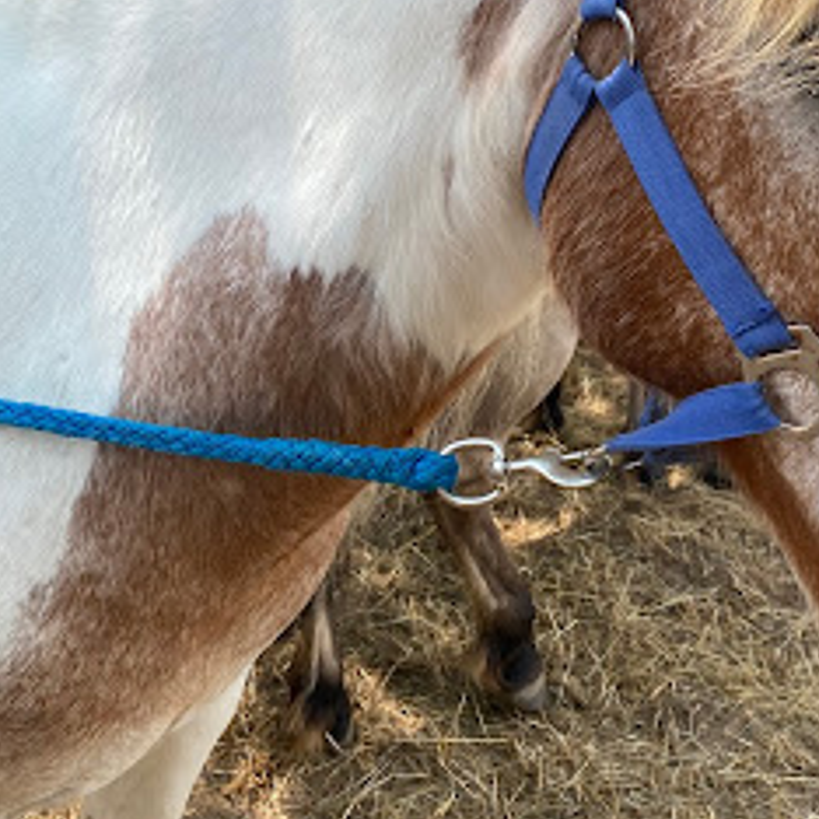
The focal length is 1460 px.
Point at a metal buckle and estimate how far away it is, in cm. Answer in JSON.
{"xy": [530, 463], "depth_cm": 88.0}
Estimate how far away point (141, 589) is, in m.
0.913
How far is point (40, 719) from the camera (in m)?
0.921
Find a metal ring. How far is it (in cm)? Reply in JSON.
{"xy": [810, 372], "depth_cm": 72.9}
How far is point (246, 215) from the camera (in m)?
0.889
